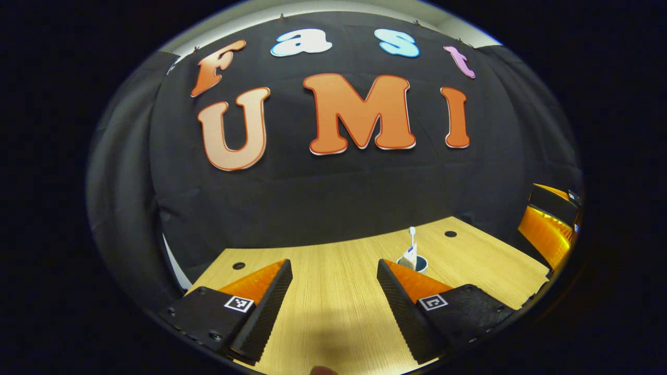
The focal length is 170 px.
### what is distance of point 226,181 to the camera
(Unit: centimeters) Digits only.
48.6

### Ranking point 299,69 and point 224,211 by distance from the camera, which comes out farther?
point 224,211

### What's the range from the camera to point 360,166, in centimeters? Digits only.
51.2

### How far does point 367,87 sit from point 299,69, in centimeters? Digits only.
22.8

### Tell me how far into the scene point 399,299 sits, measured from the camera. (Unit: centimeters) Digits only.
7.7

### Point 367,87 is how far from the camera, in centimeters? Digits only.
41.9

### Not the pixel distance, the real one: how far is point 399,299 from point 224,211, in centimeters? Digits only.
62.4

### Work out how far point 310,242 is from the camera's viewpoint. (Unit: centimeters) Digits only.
59.4

